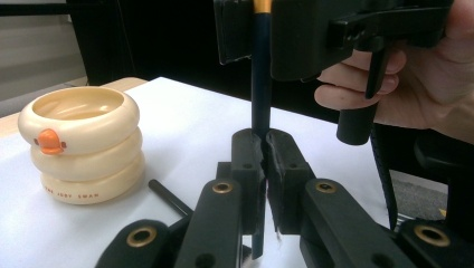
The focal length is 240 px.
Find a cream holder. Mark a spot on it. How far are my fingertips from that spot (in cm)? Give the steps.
Where the fingertips would meet: at (257, 150), depth ≈ 11.4 cm
Cream holder: at (77, 123), depth ≈ 20.7 cm
Ahead = object depth - fingertip depth = 20.7 - 11.4 = 9.3 cm
Right of the fingertips ≈ -14.7 cm
Down from the fingertips ≈ -1.7 cm
Total distance = sqrt(ahead^2 + right^2 + down^2) = sqrt(9.3^2 + (-14.7)^2 + (-1.7)^2) = 17.5 cm
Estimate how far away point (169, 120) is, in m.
0.424
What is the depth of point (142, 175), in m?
0.300
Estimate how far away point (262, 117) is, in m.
0.087
